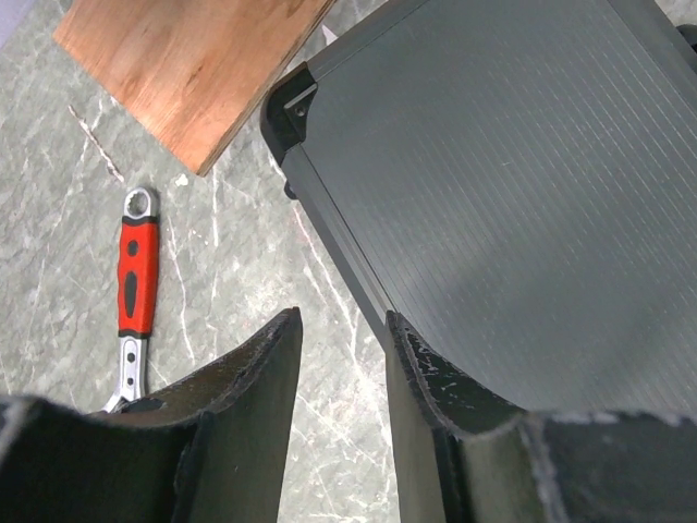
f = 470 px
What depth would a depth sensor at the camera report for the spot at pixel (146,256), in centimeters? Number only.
41.2
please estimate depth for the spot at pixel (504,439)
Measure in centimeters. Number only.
3.7
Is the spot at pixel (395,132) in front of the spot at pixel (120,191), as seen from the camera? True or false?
True.
